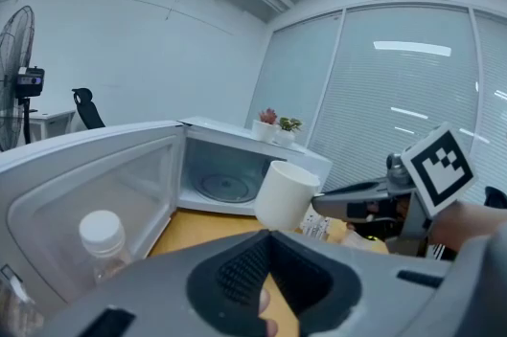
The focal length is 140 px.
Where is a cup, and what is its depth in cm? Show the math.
Pixel: (288, 195)
Edge pixels: (261, 187), (307, 207)
Apparent size = sqrt((307 - 261)**2 + (207 - 187)**2) = 50 px
Real size ~ 7.3 cm
Distance from the camera = focal length * real size / apparent size = 140 * 7.3 / 50 = 20.4 cm
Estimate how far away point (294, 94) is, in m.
1.400
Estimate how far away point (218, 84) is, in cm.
174.5
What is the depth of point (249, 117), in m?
2.016
